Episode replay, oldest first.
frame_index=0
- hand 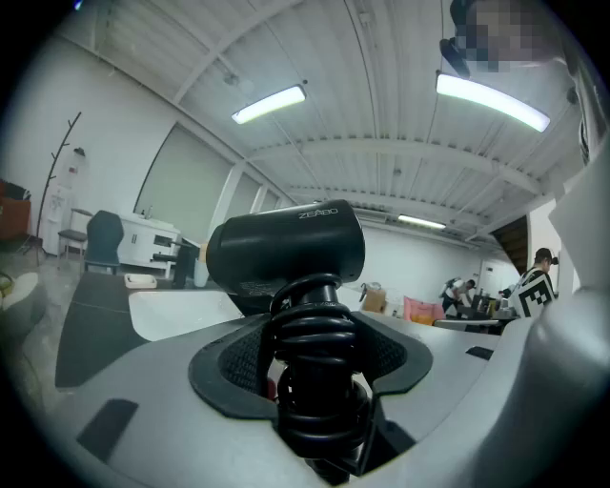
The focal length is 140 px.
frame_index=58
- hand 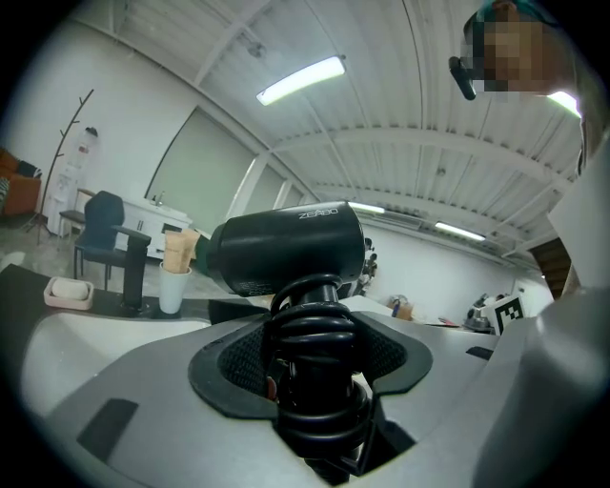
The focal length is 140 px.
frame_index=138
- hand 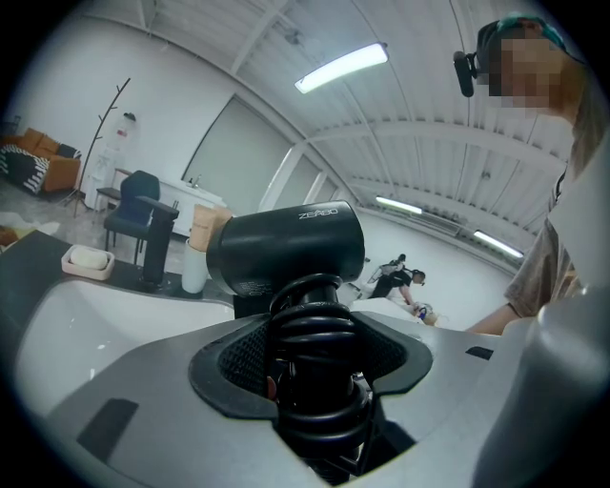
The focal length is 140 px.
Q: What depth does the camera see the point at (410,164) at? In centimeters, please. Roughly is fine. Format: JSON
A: {"result_cm": 213}
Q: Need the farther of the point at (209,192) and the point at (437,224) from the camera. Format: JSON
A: {"result": "point at (437,224)"}
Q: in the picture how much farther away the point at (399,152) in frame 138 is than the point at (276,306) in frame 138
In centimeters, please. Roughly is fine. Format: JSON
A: {"result_cm": 190}
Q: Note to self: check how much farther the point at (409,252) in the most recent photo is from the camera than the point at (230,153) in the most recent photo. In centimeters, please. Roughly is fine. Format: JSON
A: {"result_cm": 154}
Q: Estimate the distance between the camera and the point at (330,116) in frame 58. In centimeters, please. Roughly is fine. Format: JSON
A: {"result_cm": 171}
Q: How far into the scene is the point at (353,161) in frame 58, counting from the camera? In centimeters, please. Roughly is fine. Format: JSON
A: {"result_cm": 256}
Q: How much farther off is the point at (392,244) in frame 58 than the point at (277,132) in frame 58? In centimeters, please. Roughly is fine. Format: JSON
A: {"result_cm": 158}
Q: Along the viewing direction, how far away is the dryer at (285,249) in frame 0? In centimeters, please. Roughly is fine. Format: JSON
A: {"result_cm": 10}
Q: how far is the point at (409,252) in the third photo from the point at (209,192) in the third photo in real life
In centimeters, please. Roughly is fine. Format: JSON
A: {"result_cm": 502}
